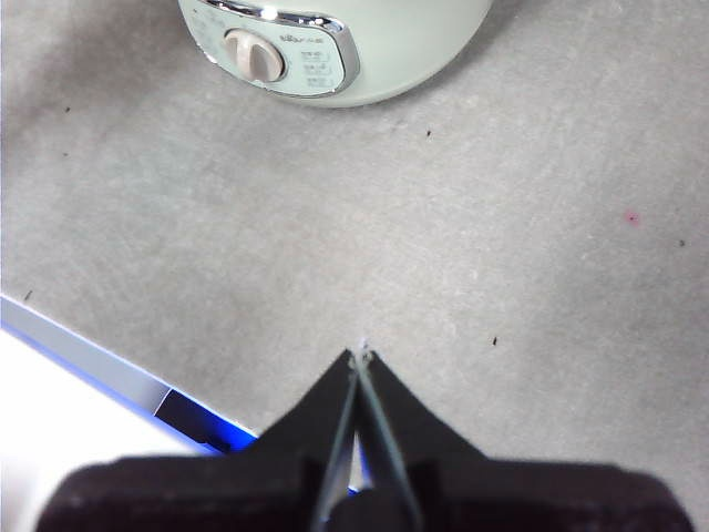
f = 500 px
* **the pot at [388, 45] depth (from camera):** 31.9 cm
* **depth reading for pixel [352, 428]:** 10.9 cm
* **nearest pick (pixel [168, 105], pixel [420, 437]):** Pixel [420, 437]
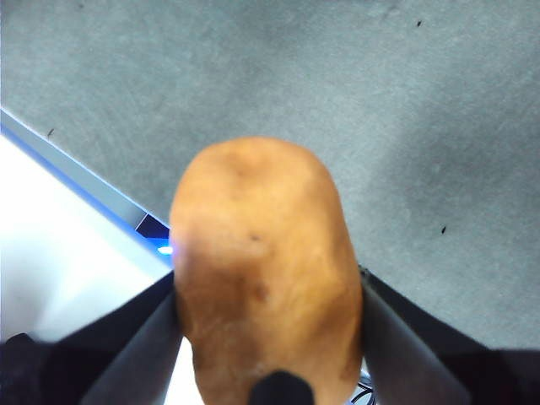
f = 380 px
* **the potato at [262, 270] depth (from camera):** 8.8 cm
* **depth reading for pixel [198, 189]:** 9.7 cm
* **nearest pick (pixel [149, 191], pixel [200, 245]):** Pixel [200, 245]
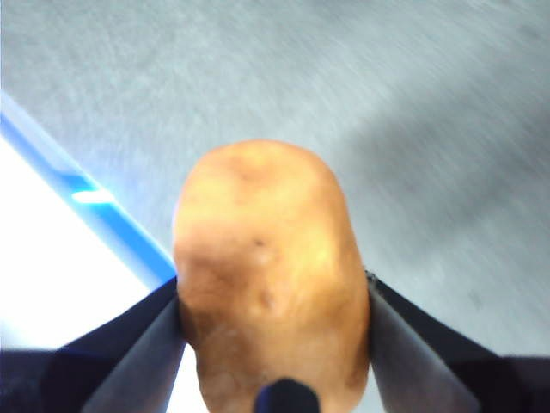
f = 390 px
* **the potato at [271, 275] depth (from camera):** 8.9 cm
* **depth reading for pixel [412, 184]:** 23.9 cm
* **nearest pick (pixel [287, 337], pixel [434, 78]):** Pixel [287, 337]
